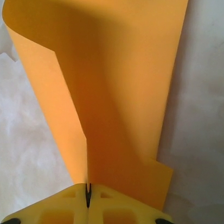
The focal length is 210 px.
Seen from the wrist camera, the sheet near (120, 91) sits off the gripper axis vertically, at four centimetres up.
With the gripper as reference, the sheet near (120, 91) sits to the right.
